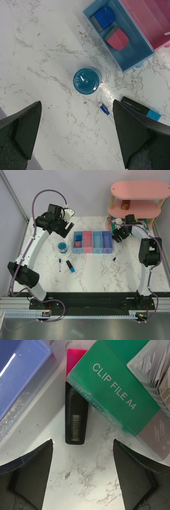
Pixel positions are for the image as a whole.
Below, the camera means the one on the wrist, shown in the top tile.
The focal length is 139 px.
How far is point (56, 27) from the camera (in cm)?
40.2
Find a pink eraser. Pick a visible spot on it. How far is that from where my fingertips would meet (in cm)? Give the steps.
Where the fingertips would meet: at (76, 102), depth: about 14.9 cm
Pink eraser: at (117, 39), depth: about 33.8 cm
Forward = object depth - fingertip depth = 33.8 - 14.9 = 18.9 cm
Right of the fingertips: about 9.8 cm
Down from the fingertips: about -13.2 cm
Distance = sqrt(forward^2 + right^2 + down^2) = sqrt(18.9^2 + 9.8^2 + (-13.2)^2) = 25.0 cm
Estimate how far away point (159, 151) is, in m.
0.063
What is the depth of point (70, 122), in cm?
44.7
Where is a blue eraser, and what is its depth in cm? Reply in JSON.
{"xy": [103, 18], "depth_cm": 33.9}
